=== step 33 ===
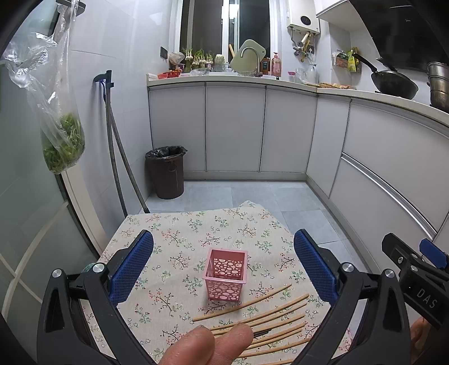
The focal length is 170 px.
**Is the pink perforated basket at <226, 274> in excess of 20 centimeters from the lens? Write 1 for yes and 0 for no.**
1

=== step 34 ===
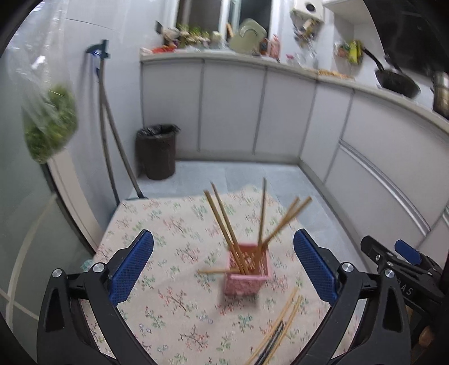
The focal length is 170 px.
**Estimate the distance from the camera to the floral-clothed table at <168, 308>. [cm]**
About 26.2 centimeters

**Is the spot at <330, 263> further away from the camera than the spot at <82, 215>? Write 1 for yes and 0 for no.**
0

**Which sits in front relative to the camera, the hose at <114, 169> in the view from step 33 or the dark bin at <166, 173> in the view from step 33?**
The hose

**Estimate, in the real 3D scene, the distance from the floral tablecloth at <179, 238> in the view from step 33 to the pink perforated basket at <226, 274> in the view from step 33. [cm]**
About 17.9 centimeters

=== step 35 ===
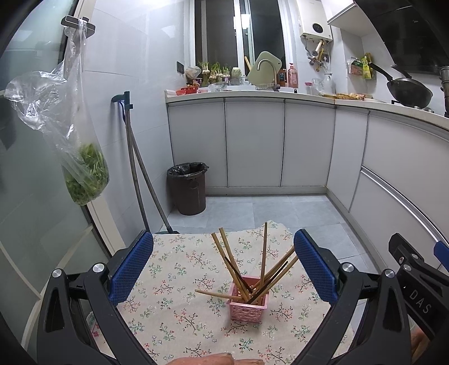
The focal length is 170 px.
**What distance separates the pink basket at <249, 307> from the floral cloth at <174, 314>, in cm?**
About 18.9 centimeters

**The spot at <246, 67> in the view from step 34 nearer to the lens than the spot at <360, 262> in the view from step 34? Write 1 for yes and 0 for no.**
0

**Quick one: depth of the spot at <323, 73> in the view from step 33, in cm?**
About 122.3 centimeters

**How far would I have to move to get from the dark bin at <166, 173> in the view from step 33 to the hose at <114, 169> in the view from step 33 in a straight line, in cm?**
About 43.4 centimeters

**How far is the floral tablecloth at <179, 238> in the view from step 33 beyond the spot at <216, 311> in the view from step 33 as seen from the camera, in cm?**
About 17.6 centimeters

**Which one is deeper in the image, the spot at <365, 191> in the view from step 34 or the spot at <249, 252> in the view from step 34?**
The spot at <365, 191> in the view from step 34

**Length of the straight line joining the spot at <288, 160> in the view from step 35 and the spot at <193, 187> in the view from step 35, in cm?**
About 70.0 centimeters

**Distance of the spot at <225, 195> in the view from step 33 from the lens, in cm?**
About 119.2 centimeters

